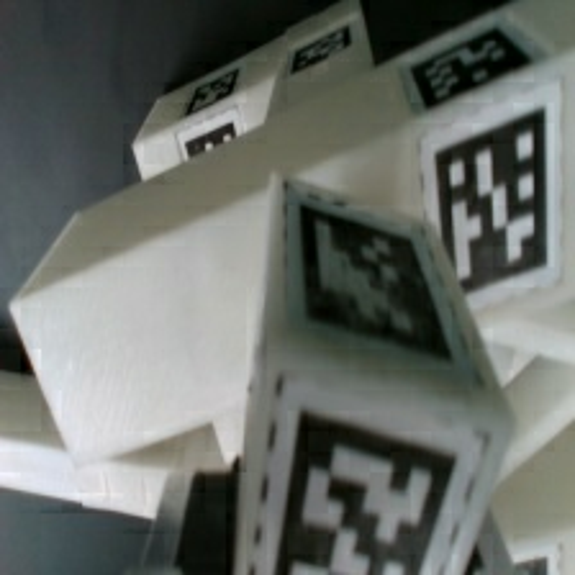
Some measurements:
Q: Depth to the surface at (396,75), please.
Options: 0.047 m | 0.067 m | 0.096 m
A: 0.096 m
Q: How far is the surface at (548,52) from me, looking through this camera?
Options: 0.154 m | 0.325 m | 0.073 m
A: 0.073 m
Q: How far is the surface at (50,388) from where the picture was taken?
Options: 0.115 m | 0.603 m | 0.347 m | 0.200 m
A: 0.115 m
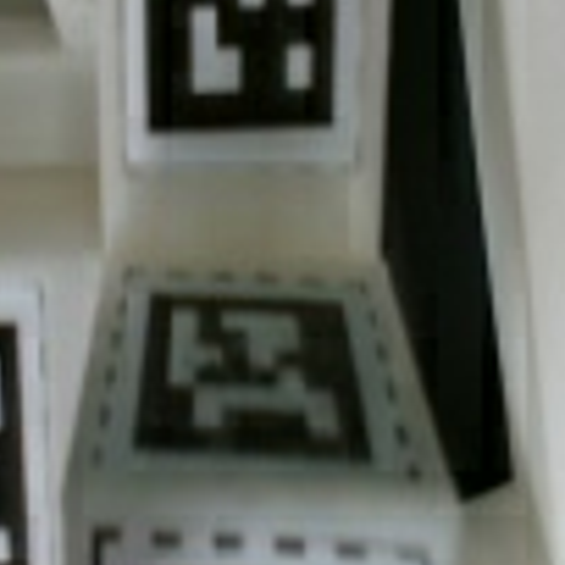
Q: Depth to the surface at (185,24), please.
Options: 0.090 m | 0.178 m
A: 0.090 m
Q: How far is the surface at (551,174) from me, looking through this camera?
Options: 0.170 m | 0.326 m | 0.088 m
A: 0.170 m
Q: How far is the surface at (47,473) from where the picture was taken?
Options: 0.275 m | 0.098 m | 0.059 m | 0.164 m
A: 0.098 m
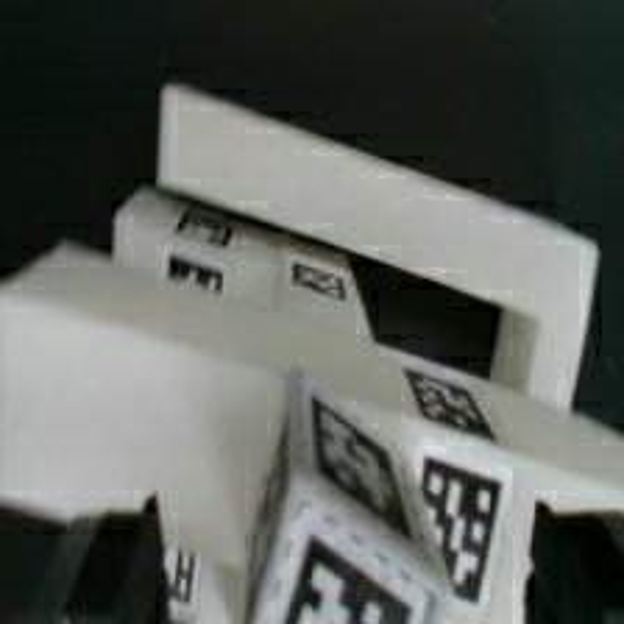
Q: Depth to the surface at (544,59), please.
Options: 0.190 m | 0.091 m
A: 0.190 m
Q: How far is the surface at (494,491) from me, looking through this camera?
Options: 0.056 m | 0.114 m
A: 0.114 m
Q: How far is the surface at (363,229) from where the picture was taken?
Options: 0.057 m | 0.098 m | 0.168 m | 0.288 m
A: 0.168 m
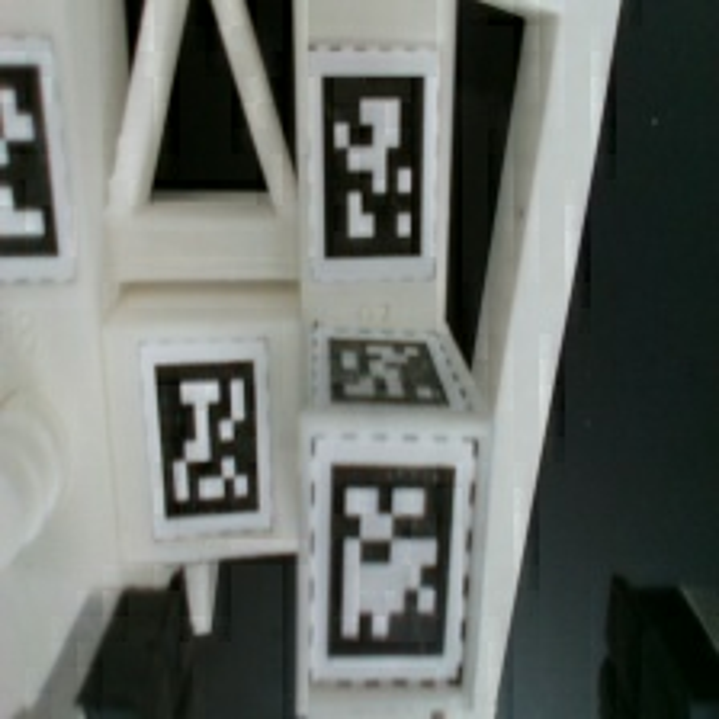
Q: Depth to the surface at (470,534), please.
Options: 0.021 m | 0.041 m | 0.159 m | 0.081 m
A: 0.081 m
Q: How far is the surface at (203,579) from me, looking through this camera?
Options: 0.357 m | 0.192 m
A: 0.192 m
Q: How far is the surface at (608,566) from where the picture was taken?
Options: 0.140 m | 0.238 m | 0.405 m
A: 0.238 m
